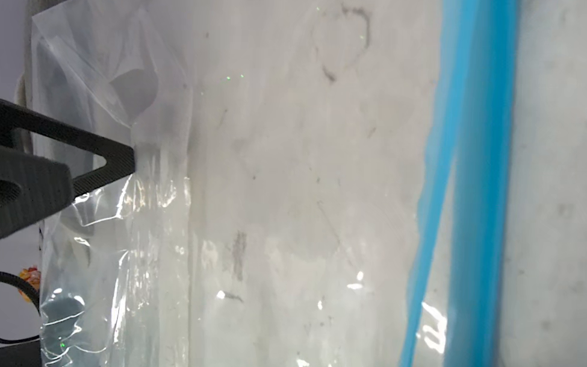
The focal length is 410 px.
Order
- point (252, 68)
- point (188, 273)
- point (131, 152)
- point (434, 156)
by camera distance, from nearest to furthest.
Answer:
point (434, 156)
point (252, 68)
point (188, 273)
point (131, 152)

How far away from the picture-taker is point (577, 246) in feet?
0.203

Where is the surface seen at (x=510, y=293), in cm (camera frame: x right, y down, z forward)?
(4.2, 2.0, 7.2)

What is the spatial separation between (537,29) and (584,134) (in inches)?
0.78

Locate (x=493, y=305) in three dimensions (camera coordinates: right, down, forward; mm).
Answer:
(40, 23, 74)

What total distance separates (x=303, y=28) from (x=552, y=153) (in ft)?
0.269

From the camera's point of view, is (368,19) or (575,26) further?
(368,19)

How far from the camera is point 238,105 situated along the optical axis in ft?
0.520

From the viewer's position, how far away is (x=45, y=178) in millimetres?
167

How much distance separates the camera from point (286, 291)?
133mm

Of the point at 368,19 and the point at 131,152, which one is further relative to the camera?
the point at 131,152

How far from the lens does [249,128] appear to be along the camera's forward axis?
0.152 m

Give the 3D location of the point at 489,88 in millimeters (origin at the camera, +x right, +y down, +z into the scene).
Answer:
(38, -17, 76)

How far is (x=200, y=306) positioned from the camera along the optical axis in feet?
0.615

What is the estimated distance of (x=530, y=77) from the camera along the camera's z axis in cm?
7.0

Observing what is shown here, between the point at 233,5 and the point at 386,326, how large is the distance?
12.1 centimetres

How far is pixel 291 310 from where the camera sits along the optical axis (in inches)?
5.16

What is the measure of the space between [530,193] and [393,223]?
3.4 centimetres

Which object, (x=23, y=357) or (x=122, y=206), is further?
(x=23, y=357)

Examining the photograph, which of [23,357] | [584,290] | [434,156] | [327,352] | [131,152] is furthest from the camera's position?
[23,357]

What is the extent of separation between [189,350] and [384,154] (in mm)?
146

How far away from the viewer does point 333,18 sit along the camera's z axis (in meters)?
0.115
